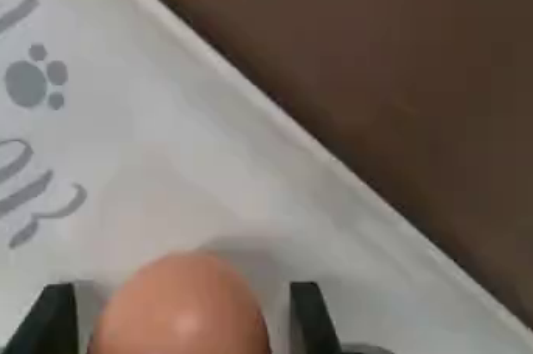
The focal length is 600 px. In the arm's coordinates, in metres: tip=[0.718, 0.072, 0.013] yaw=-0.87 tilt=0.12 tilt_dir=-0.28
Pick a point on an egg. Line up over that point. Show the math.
Egg: pixel (177, 347)
Spot straight below the gripper: (186, 304)
Error right in the picture ~ -0.004 m
Error up in the picture ~ 0.003 m
Picture right, in the arm's axes = (cos(yaw), sin(yaw)) = (cos(-0.87), sin(-0.87)) = (0.645, -0.764)
Picture up, in the arm's axes = (-sin(yaw), cos(yaw)) = (0.764, 0.645)
Move = error right * picture right + error up * picture up = -0.004 * (0.645, -0.764) + 0.003 * (0.764, 0.645) = (0.000, 0.005) m
Goal = tip + move = (0.718, 0.072) + (0.000, 0.005) = (0.718, 0.077) m
Length of the move = sqrt(0.000**2 + 0.005**2) = 0.005 m
Lined up before moving (within 0.02 m)? 0.005 < 0.02, so yes
